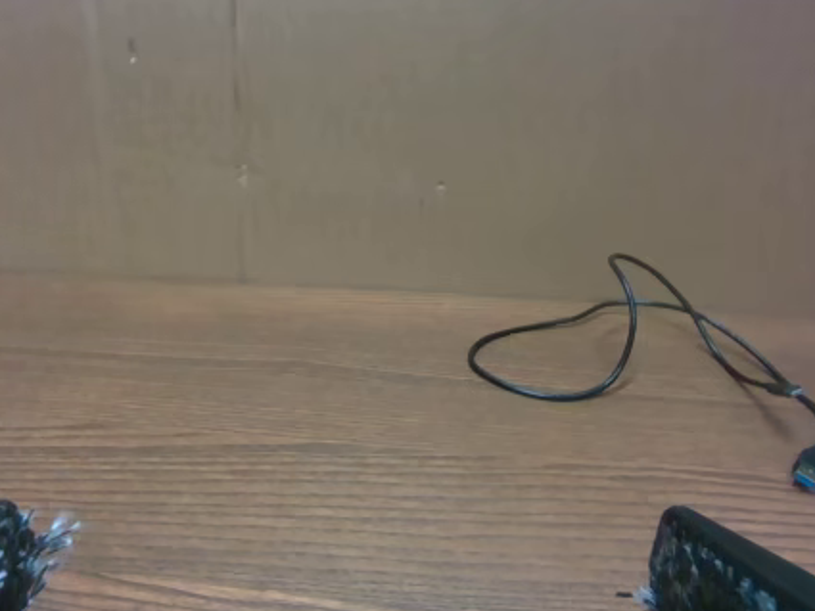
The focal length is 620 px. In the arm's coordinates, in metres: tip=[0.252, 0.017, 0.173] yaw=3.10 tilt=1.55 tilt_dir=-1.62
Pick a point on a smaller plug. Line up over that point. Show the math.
Smaller plug: pixel (810, 470)
Spot straight below the gripper: below the image
Gap right in the image ≈ 0.287 m
Gap up in the image ≈ 0.231 m
Image right, in the arm's axes = (cos(yaw), sin(yaw)) = (cos(3.10), sin(3.10)) = (-0.999, 0.042)
Image up, in the arm's axes = (-sin(yaw), cos(yaw)) = (-0.042, -0.999)
Move = gap right × image right + gap up × image up = 0.287 × (-0.999, 0.042) + 0.231 × (-0.042, -0.999) = (-0.296, -0.219) m
New position = tip + move = (0.252, 0.017) + (-0.296, -0.219) = (-0.044, -0.202) m
Length of the move = √((-0.296)² + (-0.219)²) = 0.368 m
Lined up before moving (within 0.02 m)? 0.368 ≥ 0.02, so no
